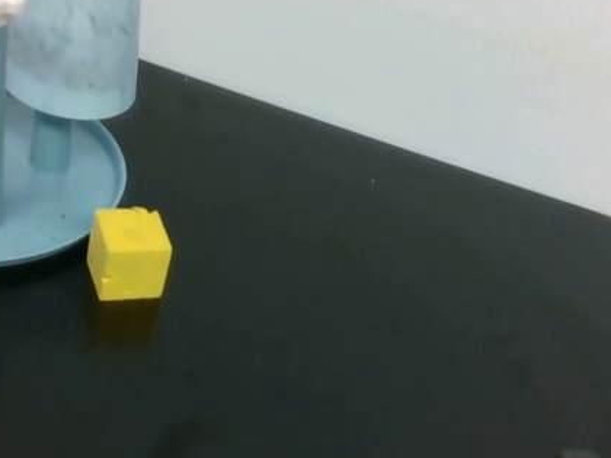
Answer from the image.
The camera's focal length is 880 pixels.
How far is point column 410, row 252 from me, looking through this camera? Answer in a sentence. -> From the viewpoint of this photo, point column 410, row 252 is 0.466 meters away.
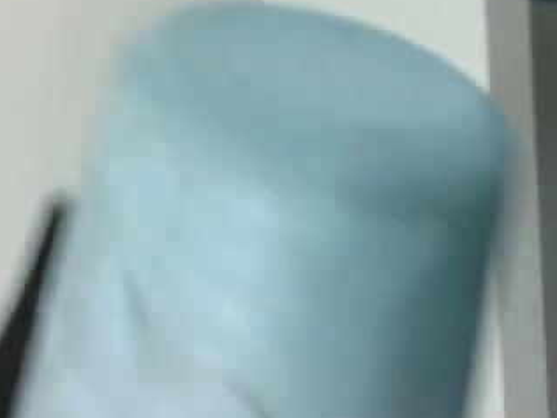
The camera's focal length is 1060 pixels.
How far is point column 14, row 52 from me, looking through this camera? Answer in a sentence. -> From the viewpoint of this photo, point column 14, row 52 is 1.172 meters away.
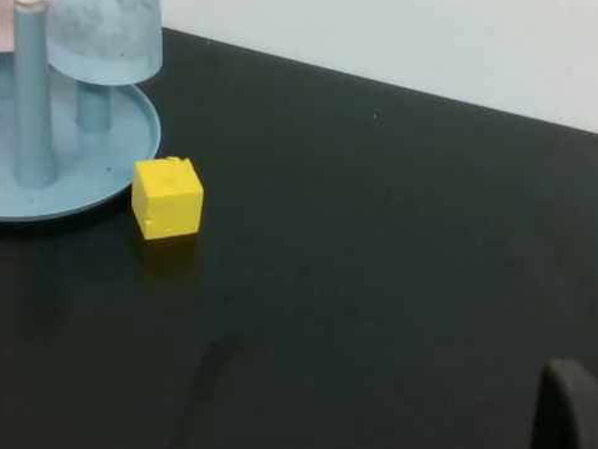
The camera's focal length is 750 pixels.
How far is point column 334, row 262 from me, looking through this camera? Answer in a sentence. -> From the viewpoint of this photo, point column 334, row 262 is 0.393 meters away.
